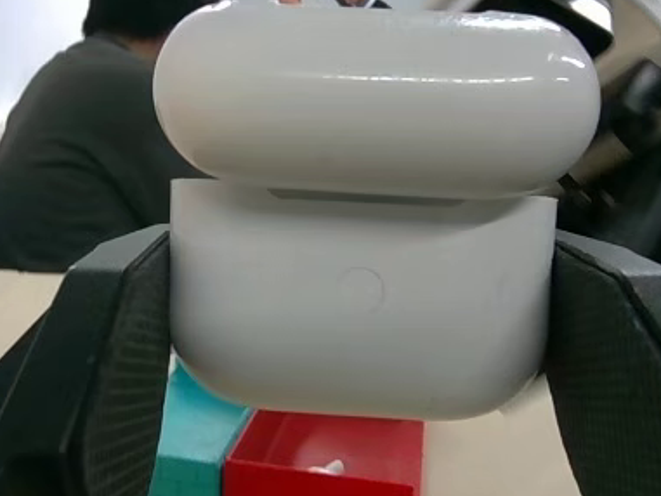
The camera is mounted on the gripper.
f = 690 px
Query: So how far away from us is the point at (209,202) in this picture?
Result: about 8.9 centimetres
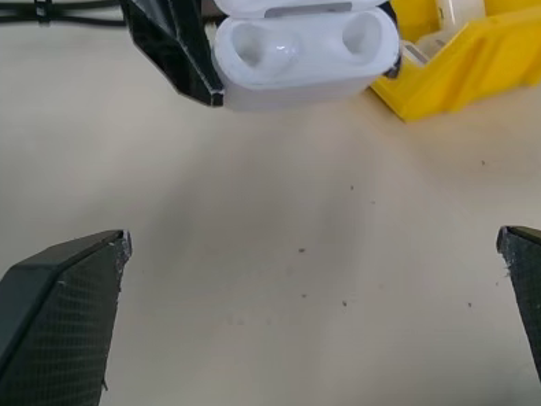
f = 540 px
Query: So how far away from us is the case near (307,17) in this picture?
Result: about 15.0 centimetres
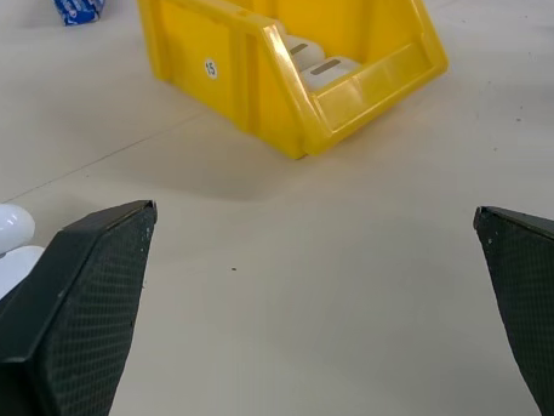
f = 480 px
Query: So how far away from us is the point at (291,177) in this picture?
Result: about 25.5 centimetres
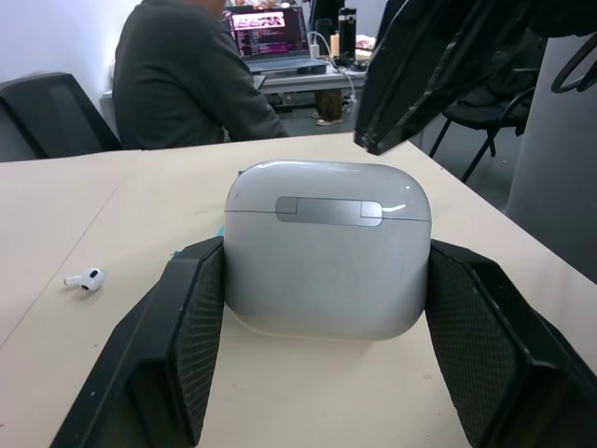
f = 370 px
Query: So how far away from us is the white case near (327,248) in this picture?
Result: about 8.6 centimetres
